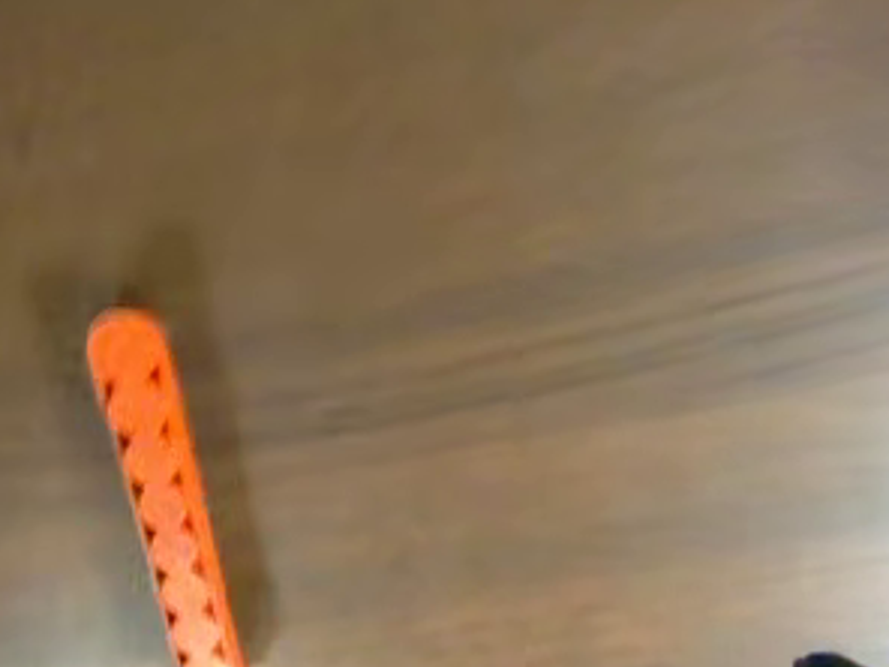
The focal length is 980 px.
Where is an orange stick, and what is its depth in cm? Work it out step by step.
Pixel: (163, 521)
Edge pixels: (139, 531), (208, 512)
Span in pixels = √((208 − 139)² + (531 − 512)²) = 72 px
Physical span ≈ 1.8 cm
Distance = focal length × physical span / span in pixels = 980 × 1.8 / 72 = 24.5 cm
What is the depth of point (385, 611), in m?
0.276
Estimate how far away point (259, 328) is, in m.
0.256
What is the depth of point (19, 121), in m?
0.246
